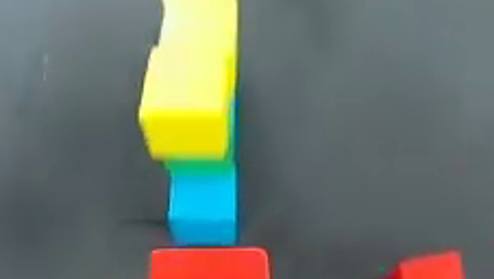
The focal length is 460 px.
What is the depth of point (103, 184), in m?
0.249
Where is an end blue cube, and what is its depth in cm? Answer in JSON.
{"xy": [203, 192], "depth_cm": 20.8}
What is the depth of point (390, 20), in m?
0.309
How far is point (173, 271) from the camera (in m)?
0.110
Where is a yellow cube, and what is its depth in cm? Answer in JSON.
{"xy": [183, 105], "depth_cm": 16.4}
